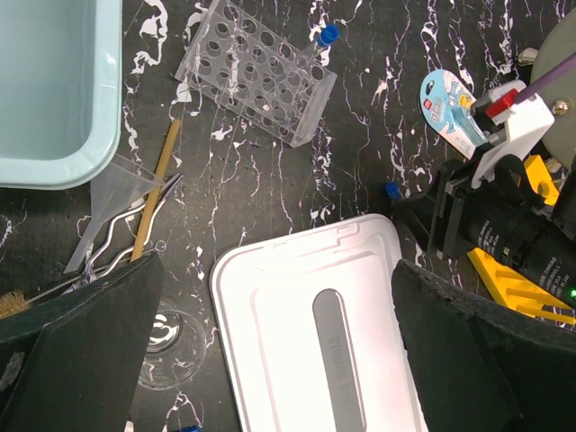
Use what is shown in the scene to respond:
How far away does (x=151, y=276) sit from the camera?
5.47 inches

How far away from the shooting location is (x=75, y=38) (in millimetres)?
306

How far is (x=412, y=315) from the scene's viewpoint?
0.417 ft

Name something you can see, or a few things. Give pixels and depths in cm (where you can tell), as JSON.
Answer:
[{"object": "lid", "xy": [319, 333], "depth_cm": 38.9}, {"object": "clear rack", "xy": [256, 73]}]

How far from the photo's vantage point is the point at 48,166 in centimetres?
17.8

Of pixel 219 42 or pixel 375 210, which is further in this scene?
pixel 375 210

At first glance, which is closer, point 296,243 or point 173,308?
point 173,308

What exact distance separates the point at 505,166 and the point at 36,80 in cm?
37.7

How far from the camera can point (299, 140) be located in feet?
1.235

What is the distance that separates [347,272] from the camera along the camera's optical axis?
0.406 metres

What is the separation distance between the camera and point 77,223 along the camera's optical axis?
31.1cm

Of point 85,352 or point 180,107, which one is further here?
point 180,107

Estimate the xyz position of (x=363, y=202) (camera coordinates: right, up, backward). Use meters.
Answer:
(0.083, 0.014, -0.433)

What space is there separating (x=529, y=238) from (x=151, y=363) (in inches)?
12.81

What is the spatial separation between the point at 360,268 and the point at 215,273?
0.155m

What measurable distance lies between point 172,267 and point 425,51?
1.280 feet

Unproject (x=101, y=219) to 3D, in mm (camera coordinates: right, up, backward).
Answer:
(-149, -3, -305)

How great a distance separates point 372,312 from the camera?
418 millimetres
